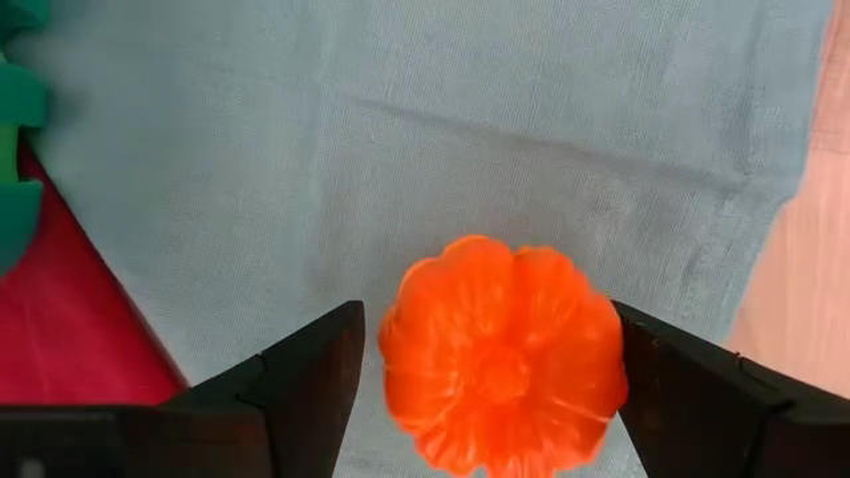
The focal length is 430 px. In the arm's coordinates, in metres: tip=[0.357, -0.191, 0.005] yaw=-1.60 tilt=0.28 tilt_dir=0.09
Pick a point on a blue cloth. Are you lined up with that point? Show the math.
Blue cloth: pixel (287, 138)
Spot straight below the gripper: (468, 319)
Gap right in the image ≈ -0.046 m
Gap up in the image ≈ 0.047 m
Image right, in the arm's axes = (cos(yaw), sin(yaw)) = (cos(-1.60), sin(-1.60)) = (-0.029, -1.000)
Image up, in the arm's axes = (-sin(yaw), cos(yaw)) = (1.000, -0.029)
Move = gap right × image right + gap up × image up = -0.046 × (-0.029, -1.000) + 0.047 × (1.000, -0.029) = (0.048, 0.045) m
New position = tip + move = (0.357, -0.191) + (0.048, 0.045) = (0.405, -0.146) m
Distance to move = √(0.048² + 0.045²) = 0.066 m
Lined up (within 0.02 m)? 0.066 ≥ 0.02, so no
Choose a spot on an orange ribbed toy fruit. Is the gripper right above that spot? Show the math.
Orange ribbed toy fruit: pixel (500, 339)
Spot straight below the gripper: (468, 319)
Gap right in the image ≈ 0.005 m
Gap up in the image ≈ 0.002 m
Image right, in the arm's axes = (cos(yaw), sin(yaw)) = (cos(-1.60), sin(-1.60)) = (-0.029, -1.000)
Image up, in the arm's axes = (-sin(yaw), cos(yaw)) = (1.000, -0.029)
Move = gap right × image right + gap up × image up = 0.005 × (-0.029, -1.000) + 0.002 × (1.000, -0.029) = (0.002, -0.005) m
New position = tip + move = (0.357, -0.191) + (0.002, -0.005) = (0.359, -0.196) m
Distance to move = √(0.002² + (-0.005)²) = 0.005 m
Lined up (within 0.02 m)? 0.005 < 0.02, so yes
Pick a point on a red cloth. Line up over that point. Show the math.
Red cloth: pixel (81, 353)
Spot straight below the gripper: (468, 319)
Gap right in the image ≈ -0.109 m
Gap up in the image ≈ -0.011 m
Image right, in the arm's axes = (cos(yaw), sin(yaw)) = (cos(-1.60), sin(-1.60)) = (-0.029, -1.000)
Image up, in the arm's axes = (-sin(yaw), cos(yaw)) = (1.000, -0.029)
Move = gap right × image right + gap up × image up = -0.109 × (-0.029, -1.000) + (-0.011) × (1.000, -0.029) = (-0.008, 0.109) m
New position = tip + move = (0.357, -0.191) + (-0.008, 0.109) = (0.349, -0.082) m
Distance to move = √((-0.008)² + 0.109²) = 0.109 m
Lined up already (within 0.02 m)? 0.109 ≥ 0.02, so no
